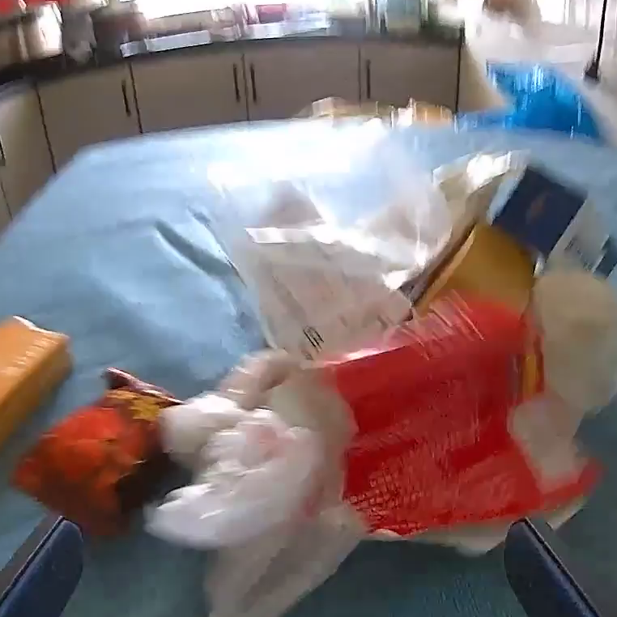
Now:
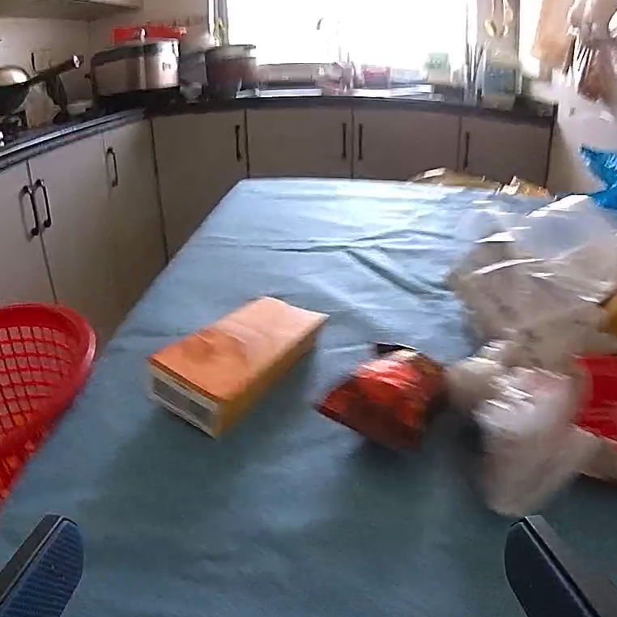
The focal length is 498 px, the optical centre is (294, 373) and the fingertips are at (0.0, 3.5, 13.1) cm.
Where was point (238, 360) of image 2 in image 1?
out of view
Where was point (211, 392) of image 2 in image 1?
out of view
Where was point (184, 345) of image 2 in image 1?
out of view
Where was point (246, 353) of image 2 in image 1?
out of view
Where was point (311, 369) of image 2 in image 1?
[55, 406]
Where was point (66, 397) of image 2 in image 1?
out of view
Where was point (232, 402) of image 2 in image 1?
out of view
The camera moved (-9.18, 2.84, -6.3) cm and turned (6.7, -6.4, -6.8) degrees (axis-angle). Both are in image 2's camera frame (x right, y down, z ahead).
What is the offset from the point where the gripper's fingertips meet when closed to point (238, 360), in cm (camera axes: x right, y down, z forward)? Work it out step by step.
Match in image 1: out of view, so can't triangulate
Estimated depth ≈ 24.1 cm
Right of the camera = (x − centre x) × depth / focal length = (238 − 294) × 24.1 / 498 = -2.7 cm
Down from the camera = (y − centre y) × depth / focal length = (360 − 373) × 24.1 / 498 = -0.6 cm
From the fingertips = (right, down, depth) − fingertips = (-2.7, -0.6, 24.1) − (0.0, 3.5, 13.1) = (-2.7, -4.1, 11.0) cm
Would closing now pinch that exact spot? no
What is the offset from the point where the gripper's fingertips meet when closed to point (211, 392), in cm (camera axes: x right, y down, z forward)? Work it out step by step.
Match in image 1: out of view, so can't triangulate
Estimated depth ≈ 22.0 cm
Right of the camera = (x − centre x) × depth / focal length = (211 − 294) × 22.0 / 498 = -3.7 cm
Down from the camera = (y − centre y) × depth / focal length = (392 − 373) × 22.0 / 498 = 0.8 cm
From the fingertips = (right, down, depth) − fingertips = (-3.7, 0.8, 22.0) − (0.0, 3.5, 13.1) = (-3.7, -2.7, 8.9) cm
Would closing now pinch that exact spot? no
